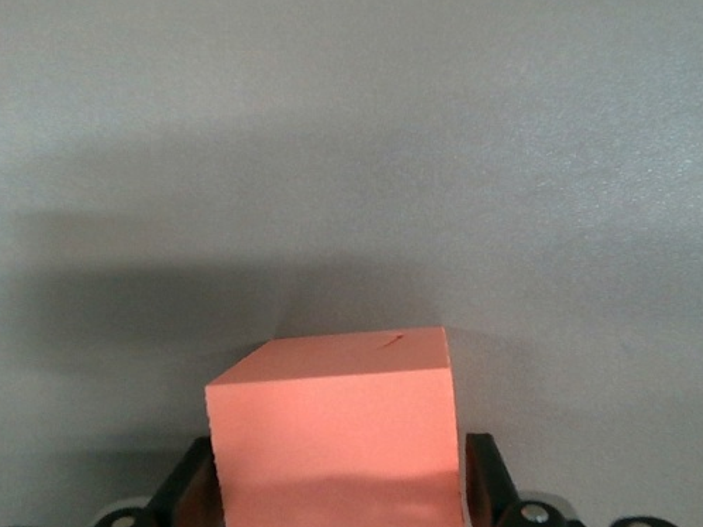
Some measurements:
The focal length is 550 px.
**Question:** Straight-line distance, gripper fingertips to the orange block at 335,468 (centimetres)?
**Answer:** 3.1 cm

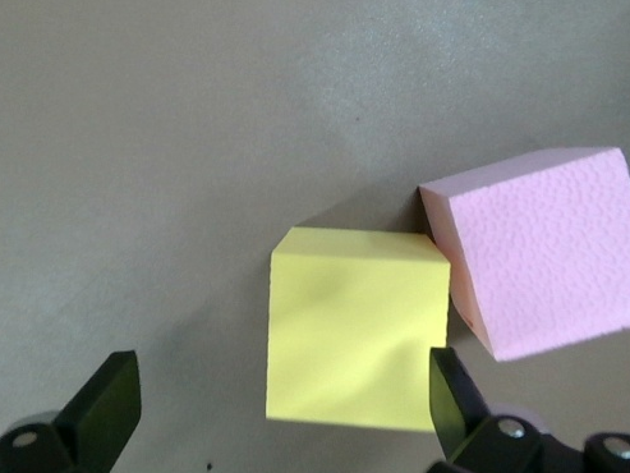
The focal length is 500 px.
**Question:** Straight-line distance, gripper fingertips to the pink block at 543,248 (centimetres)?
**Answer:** 9.5 cm

